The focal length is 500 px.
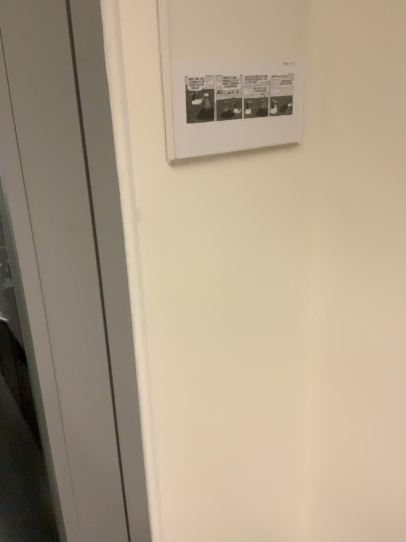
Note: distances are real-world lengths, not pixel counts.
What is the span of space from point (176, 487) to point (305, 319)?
34 cm

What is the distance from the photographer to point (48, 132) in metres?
0.54

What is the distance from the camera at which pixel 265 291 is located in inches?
30.5

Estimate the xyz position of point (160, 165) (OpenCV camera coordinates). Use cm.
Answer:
(-5, -13, 60)

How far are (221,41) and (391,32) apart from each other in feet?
0.67

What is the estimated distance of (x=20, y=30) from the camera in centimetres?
50

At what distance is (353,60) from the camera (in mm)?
647

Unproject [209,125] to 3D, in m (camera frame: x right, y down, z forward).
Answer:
(0.01, -0.18, 0.63)

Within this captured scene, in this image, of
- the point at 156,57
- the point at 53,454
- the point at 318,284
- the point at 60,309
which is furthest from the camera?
the point at 318,284

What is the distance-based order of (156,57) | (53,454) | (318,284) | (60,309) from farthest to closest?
1. (318,284)
2. (53,454)
3. (60,309)
4. (156,57)

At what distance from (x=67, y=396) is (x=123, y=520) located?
262 mm

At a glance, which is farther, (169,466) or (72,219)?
(169,466)

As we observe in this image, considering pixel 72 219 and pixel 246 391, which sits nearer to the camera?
pixel 72 219

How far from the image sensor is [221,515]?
882mm

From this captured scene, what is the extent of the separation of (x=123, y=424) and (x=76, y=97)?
45 cm

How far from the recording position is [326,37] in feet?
2.21

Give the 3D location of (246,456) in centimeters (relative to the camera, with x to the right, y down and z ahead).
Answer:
(8, 32, 87)

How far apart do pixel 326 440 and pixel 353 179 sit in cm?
46

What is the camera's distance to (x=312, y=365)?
0.86 metres

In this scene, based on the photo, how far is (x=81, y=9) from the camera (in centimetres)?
53

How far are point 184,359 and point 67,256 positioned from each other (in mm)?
233

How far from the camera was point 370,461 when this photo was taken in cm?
80
